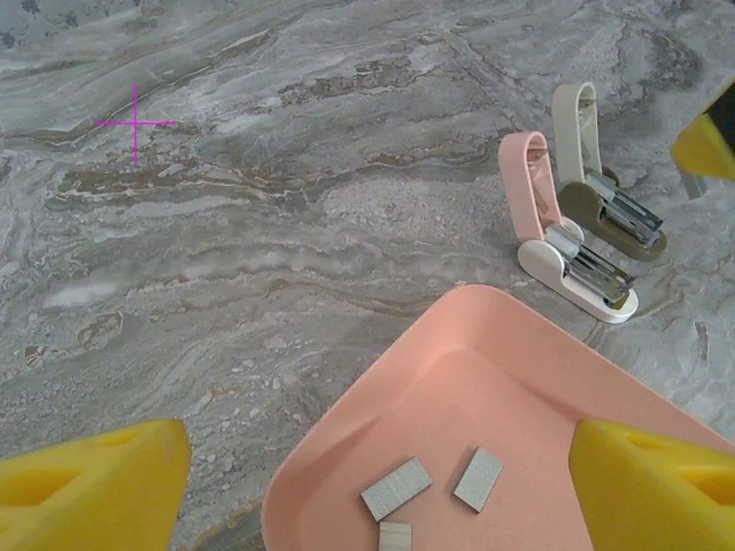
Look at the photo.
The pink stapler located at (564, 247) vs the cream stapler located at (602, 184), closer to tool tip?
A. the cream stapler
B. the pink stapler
B
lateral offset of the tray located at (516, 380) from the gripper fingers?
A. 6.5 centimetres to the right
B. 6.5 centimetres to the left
A
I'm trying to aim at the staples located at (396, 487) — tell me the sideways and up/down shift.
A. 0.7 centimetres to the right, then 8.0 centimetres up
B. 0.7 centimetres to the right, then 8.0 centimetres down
B
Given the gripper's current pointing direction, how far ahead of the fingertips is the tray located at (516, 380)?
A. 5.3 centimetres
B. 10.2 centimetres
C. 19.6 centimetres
B
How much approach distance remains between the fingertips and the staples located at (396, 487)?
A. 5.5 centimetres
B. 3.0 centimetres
A
